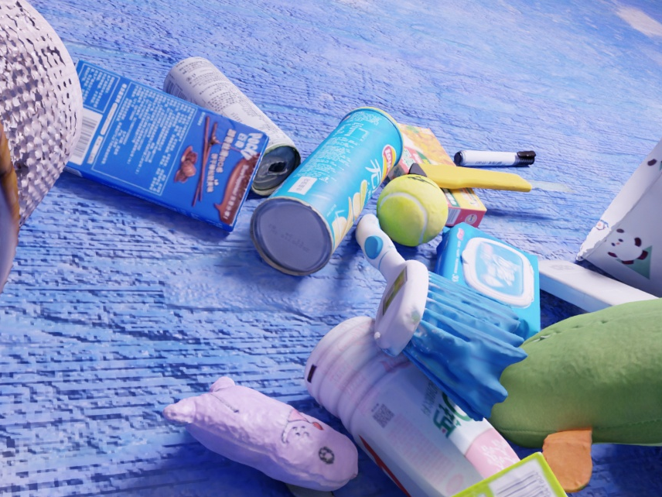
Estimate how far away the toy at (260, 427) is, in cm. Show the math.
Edges: (181, 399), (355, 477)
Physical span across the line of sight ~ 11.1 cm
Span in pixels = sqrt((355 - 181)**2 + (477 - 399)**2) = 191 px
Focal length ~ 710 px
Distance = focal length * physical span / span in pixels = 710 * 11.1 / 191 = 41.3 cm
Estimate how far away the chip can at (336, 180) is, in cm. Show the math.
Edges: (380, 110), (271, 266)
Physical span across the line of sight ~ 17.0 cm
Span in pixels = sqrt((380 - 271)**2 + (266 - 110)**2) = 190 px
Distance = focal length * physical span / span in pixels = 710 * 17.0 / 190 = 63.5 cm
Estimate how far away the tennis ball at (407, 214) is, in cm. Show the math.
Edges: (412, 173), (412, 246)
Physical span across the line of sight ~ 6.7 cm
Span in pixels = 246 - 173 = 73 px
Distance = focal length * physical span / span in pixels = 710 * 6.7 / 73 = 65.2 cm
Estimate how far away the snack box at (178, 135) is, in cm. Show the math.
Edges: (77, 70), (267, 143)
Physical span across the line of sight ~ 16.3 cm
Span in pixels = sqrt((267 - 77)**2 + (143 - 70)**2) = 204 px
Distance = focal length * physical span / span in pixels = 710 * 16.3 / 204 = 56.7 cm
